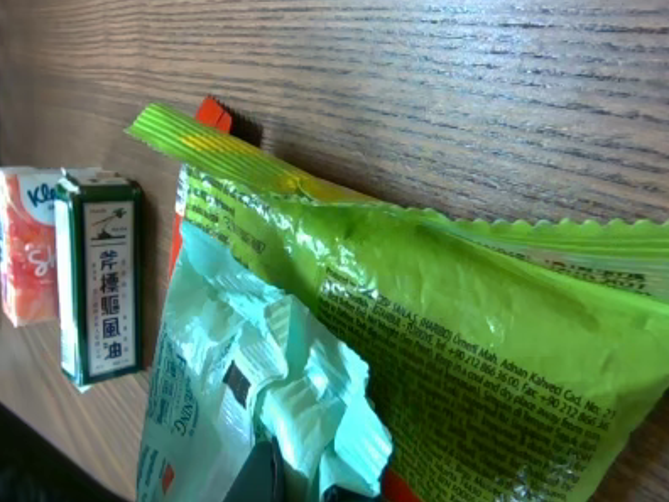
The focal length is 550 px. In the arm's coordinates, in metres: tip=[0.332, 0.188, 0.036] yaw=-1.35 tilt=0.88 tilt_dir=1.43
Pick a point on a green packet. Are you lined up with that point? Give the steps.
Green packet: at (526, 327)
Spot straight below the gripper: (468, 395)
Error right in the image ≈ 0.024 m
Error up in the image ≈ 0.025 m
Image right, in the arm's axes = (cos(yaw), sin(yaw)) = (cos(-1.35), sin(-1.35)) = (0.219, -0.976)
Image up, in the arm's axes = (-sin(yaw), cos(yaw)) = (0.976, 0.219)
Move = error right × image right + error up × image up = 0.024 × (0.219, -0.976) + 0.025 × (0.976, 0.219) = (0.030, -0.018) m
New position = tip + move = (0.332, 0.188) + (0.030, -0.018) = (0.362, 0.170) m
Distance to move = √(0.030² + (-0.018)²) = 0.035 m
Lined up (within 0.02 m)? 0.035 ≥ 0.02, so no
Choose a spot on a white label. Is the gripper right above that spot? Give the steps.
White label: at (110, 227)
Spot straight below the gripper: (468, 395)
Error right in the image ≈ -0.178 m
Error up in the image ≈ 0.029 m
Image right, in the arm's axes = (cos(yaw), sin(yaw)) = (cos(-1.35), sin(-1.35)) = (0.219, -0.976)
Image up, in the arm's axes = (-sin(yaw), cos(yaw)) = (0.976, 0.219)
Move = error right × image right + error up × image up = -0.178 × (0.219, -0.976) + 0.029 × (0.976, 0.219) = (-0.011, 0.180) m
New position = tip + move = (0.332, 0.188) + (-0.011, 0.180) = (0.321, 0.368) m
Distance to move = √((-0.011)² + 0.180²) = 0.180 m
Lined up (within 0.02 m)? 0.180 ≥ 0.02, so no
